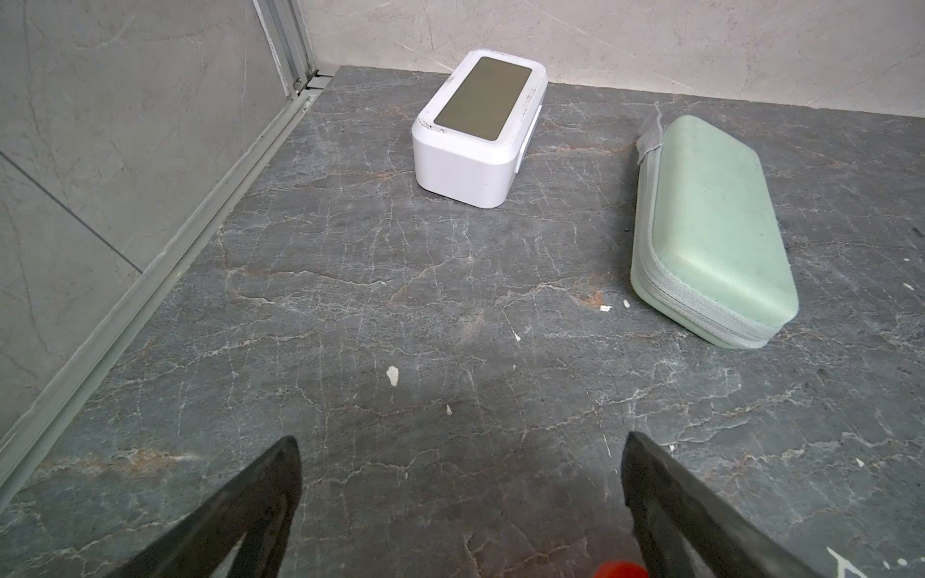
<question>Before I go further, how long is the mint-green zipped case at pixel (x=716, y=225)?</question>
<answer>151mm.</answer>
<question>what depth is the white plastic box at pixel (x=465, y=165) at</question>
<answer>221mm.</answer>
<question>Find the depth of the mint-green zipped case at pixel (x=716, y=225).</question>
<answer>173mm.</answer>
